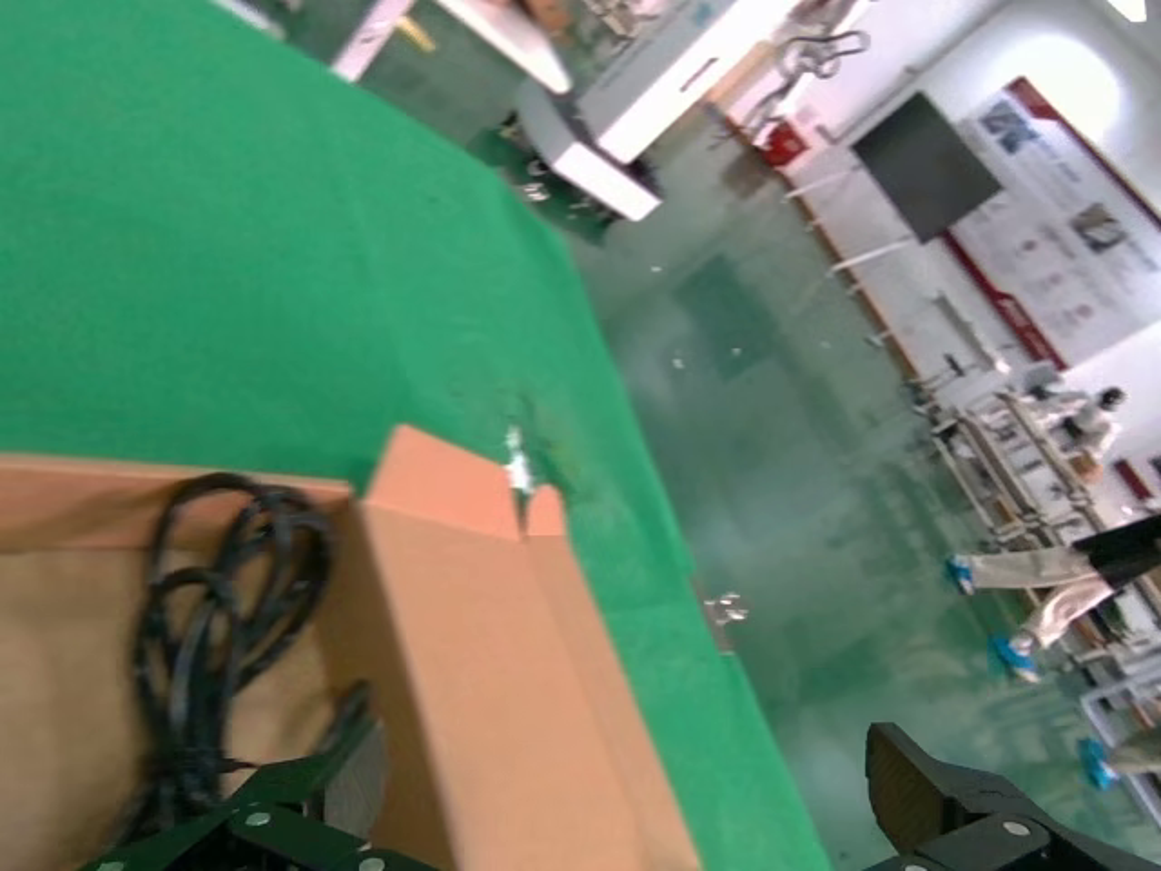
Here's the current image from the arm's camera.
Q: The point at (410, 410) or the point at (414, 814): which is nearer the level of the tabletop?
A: the point at (410, 410)
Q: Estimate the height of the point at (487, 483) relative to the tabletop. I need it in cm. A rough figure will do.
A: about 3 centimeters
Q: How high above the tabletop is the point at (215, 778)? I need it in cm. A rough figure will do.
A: about 4 centimeters
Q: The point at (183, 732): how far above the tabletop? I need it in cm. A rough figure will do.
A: about 4 centimeters
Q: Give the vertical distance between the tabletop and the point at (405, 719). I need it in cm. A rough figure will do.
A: about 4 centimeters
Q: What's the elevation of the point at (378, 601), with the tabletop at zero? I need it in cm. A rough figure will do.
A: about 5 centimeters
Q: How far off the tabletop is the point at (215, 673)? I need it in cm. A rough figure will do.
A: about 4 centimeters
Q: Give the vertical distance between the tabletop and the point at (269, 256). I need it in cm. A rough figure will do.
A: about 0 centimeters
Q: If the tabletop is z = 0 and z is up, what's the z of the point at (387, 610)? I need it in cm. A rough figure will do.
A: about 5 centimeters
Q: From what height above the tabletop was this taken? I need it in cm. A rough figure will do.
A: about 30 centimeters
